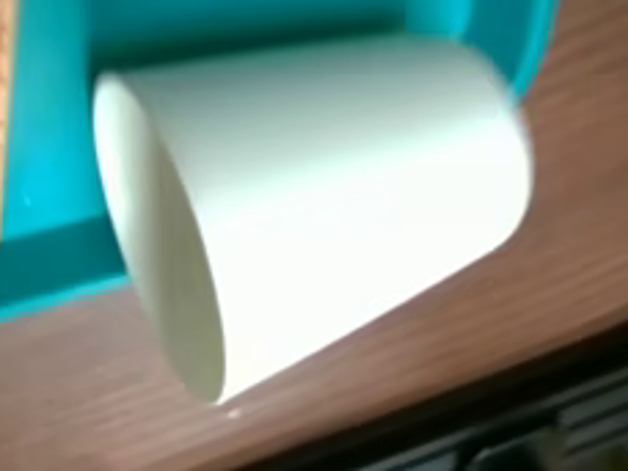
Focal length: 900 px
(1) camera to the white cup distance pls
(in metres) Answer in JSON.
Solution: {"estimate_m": 0.171}
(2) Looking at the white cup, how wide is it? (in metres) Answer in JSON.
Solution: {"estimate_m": 0.061}
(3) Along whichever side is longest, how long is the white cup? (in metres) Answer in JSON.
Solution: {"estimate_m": 0.102}
